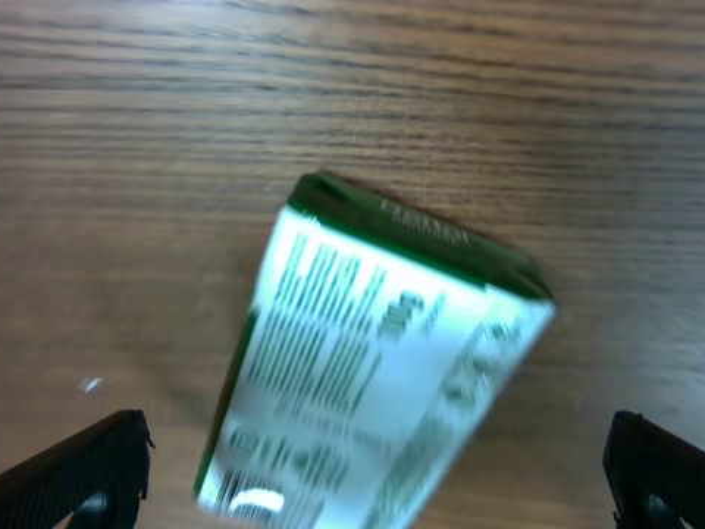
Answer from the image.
From the viewpoint of this photo, pixel (489,347) is 93 mm away.
Pixel (464,60) has a depth from the camera of 96 mm.
The segment joining pixel (107,353) and pixel (464,60) has a length of 122 mm.
